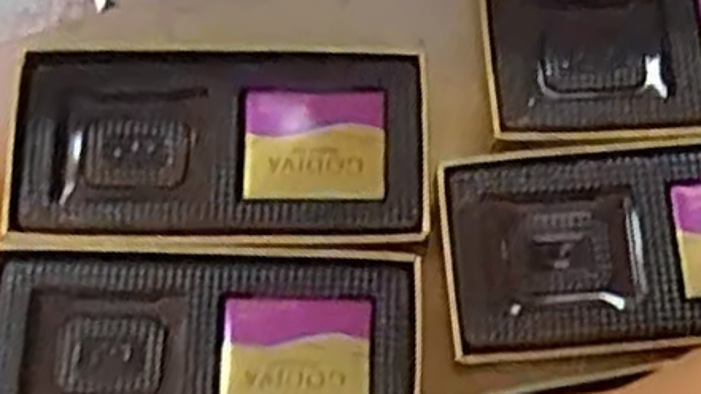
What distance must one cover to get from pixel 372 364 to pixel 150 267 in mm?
66

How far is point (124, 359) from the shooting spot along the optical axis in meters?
0.291

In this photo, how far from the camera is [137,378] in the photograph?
290 millimetres

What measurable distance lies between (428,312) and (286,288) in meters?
0.039

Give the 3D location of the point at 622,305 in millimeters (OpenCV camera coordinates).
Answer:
(71, 29, 282)

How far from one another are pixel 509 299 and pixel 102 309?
109 millimetres

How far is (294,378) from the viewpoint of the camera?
0.285 m

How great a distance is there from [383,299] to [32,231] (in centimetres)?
9.7

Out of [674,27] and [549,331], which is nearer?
[549,331]

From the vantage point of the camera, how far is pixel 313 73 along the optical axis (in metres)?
0.310

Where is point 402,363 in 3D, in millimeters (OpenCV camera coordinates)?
(14, 43, 283)

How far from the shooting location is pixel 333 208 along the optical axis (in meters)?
0.297

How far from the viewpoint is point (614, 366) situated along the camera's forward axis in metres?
0.269

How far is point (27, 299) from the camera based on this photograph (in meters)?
0.294

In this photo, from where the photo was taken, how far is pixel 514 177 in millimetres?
298

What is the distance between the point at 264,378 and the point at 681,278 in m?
0.114

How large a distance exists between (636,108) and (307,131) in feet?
0.305

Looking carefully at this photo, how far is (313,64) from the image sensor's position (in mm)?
311

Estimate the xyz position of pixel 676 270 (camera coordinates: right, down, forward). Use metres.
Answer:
(0.087, 0.020, 0.287)
